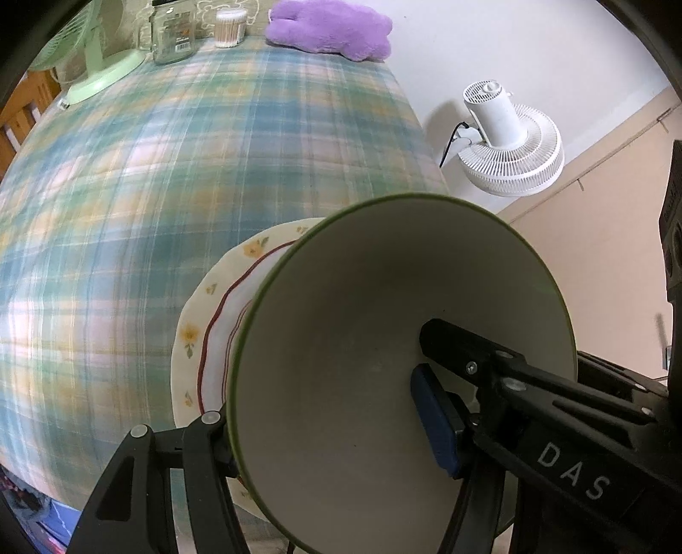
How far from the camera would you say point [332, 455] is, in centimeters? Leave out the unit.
9.5
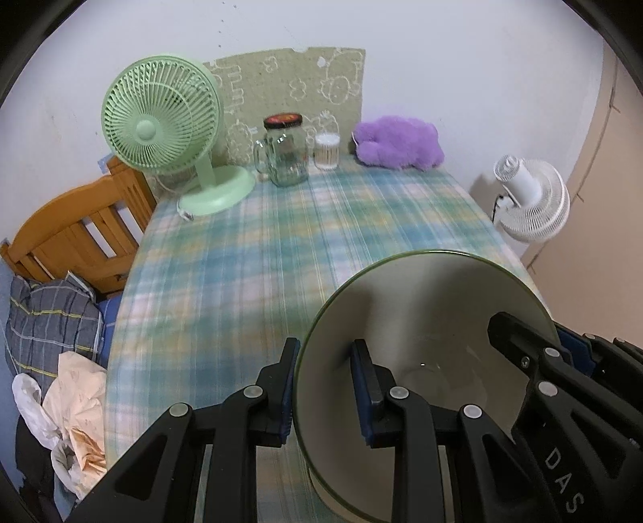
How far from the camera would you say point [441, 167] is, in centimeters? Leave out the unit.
54.3
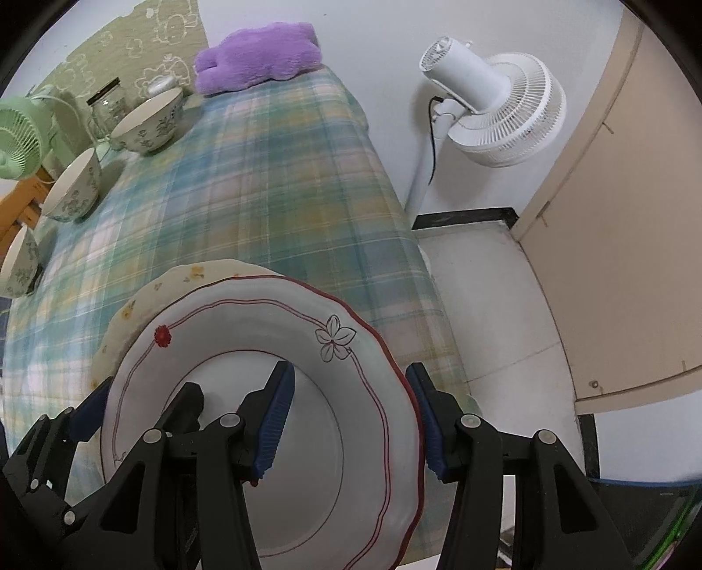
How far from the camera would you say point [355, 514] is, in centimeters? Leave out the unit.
8.2
